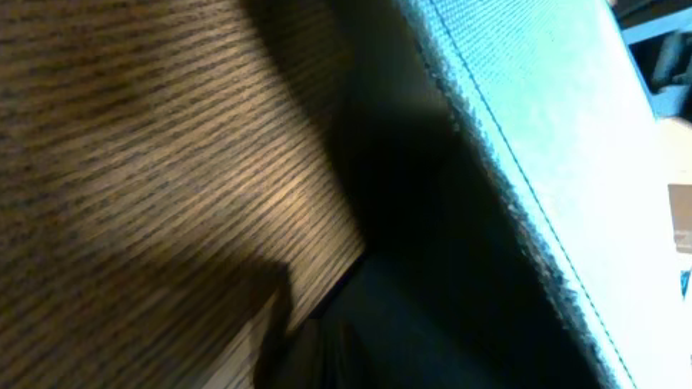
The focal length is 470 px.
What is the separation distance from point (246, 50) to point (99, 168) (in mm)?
39

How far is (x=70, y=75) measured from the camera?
63mm

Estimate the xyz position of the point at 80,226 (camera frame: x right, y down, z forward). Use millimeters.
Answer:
(-39, 5, 67)

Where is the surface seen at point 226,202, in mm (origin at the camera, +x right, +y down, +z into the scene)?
(-24, 2, 93)

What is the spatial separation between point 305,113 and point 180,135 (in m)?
0.04

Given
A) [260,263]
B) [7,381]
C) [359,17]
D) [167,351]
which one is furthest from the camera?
[359,17]

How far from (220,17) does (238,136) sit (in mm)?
23

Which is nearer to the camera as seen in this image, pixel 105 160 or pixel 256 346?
pixel 105 160

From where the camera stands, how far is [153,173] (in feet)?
0.25

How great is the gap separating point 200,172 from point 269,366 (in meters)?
0.05

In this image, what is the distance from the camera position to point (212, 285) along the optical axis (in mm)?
92

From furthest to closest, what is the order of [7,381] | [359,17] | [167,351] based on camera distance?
[359,17] > [167,351] > [7,381]

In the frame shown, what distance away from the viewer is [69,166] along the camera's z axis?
0.06 metres

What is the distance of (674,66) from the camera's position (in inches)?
9.83

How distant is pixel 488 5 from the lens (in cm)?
8.3

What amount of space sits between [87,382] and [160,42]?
0.06 meters

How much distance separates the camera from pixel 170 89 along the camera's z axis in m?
0.08

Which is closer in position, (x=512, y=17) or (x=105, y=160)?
(x=105, y=160)

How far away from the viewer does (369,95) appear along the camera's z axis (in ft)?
0.46

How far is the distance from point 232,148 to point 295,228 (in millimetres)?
30

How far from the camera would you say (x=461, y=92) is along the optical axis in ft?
0.23

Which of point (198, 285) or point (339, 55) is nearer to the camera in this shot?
point (198, 285)

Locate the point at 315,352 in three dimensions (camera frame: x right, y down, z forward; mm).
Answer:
(-5, 26, 77)
